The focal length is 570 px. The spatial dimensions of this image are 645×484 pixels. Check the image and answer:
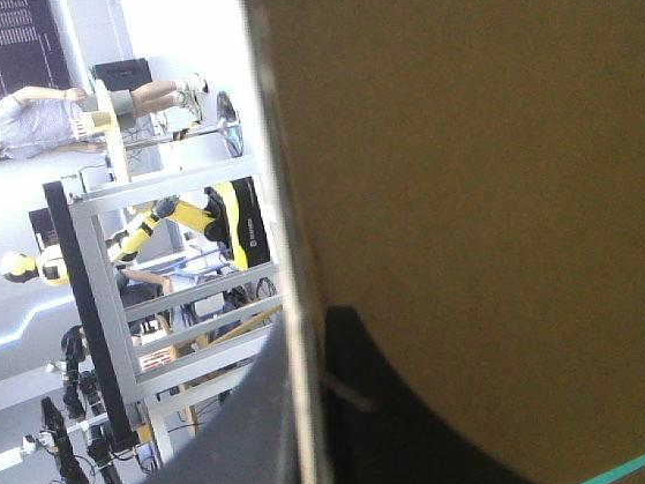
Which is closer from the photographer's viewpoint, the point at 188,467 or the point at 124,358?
the point at 188,467

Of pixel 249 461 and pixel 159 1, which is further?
pixel 159 1

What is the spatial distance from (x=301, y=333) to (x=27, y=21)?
175.09 inches

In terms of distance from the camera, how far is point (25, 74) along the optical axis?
3.854 meters

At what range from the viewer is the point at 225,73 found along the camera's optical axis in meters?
3.101

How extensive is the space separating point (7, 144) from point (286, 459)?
13.583 ft

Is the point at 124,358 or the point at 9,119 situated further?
the point at 9,119

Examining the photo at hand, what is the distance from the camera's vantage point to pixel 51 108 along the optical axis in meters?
3.601

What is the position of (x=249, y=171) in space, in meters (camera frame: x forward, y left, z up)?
(1.812, 0.233, 0.226)

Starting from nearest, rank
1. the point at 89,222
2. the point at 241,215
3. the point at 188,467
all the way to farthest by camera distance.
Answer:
1. the point at 188,467
2. the point at 89,222
3. the point at 241,215

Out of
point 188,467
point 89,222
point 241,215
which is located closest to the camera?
point 188,467

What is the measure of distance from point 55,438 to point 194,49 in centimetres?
229.3

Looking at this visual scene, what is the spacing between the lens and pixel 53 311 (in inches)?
161.55

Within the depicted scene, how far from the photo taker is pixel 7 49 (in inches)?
148.60

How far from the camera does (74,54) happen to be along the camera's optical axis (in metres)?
3.911

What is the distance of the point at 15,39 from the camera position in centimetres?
377.8

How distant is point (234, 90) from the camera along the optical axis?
3.066 meters

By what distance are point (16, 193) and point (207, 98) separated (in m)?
1.476

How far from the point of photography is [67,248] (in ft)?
4.767

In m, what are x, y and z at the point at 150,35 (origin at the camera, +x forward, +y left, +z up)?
(3.806, 1.173, 1.412)

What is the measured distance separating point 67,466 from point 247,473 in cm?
205.6

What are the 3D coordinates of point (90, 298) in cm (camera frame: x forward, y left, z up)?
(150.7, 60.7, -14.7)

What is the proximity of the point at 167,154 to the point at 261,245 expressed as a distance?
0.921 m
